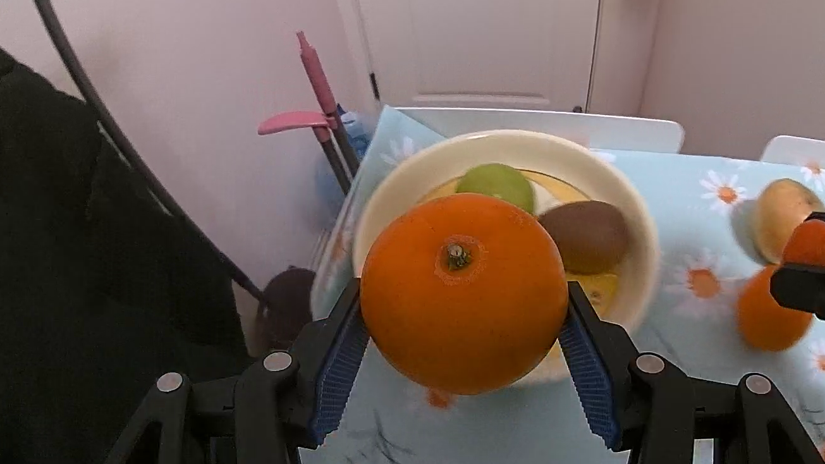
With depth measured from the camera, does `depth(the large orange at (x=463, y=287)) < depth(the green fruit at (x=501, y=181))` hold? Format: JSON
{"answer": "yes"}
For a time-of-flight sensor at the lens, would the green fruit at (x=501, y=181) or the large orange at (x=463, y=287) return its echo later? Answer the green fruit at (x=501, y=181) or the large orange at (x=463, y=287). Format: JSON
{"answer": "the green fruit"}
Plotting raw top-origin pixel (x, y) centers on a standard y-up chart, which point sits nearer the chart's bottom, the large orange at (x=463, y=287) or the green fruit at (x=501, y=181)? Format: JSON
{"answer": "the green fruit"}
